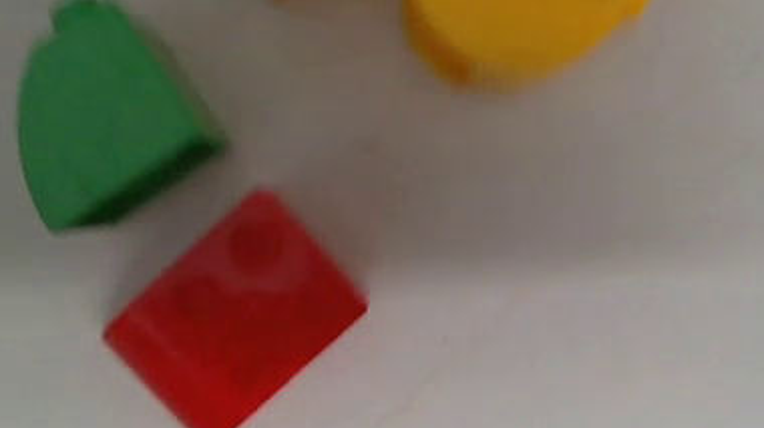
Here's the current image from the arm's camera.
Is there a red brick in this image? Reply YES or NO.
=> YES.
